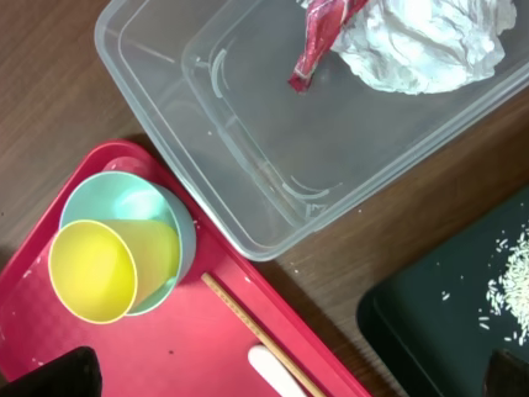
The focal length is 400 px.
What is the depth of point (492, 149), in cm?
29.0
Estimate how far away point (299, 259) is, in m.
0.339
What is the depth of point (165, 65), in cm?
31.3
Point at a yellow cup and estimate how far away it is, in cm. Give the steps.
Location: (115, 257)
Opposite edges: (113, 221), (115, 321)
Span in pixels = √((115 - 113)² + (321 - 221)²) = 100 px
Actual span ≈ 7.3 cm
Distance from the camera = focal length · actual span / span in pixels = 400 · 7.3 / 100 = 29.2 cm
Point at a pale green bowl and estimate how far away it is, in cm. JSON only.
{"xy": [115, 195], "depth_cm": 34.8}
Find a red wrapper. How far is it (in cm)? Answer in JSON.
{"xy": [321, 19], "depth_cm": 28.3}
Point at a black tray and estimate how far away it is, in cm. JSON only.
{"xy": [427, 338], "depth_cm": 31.6}
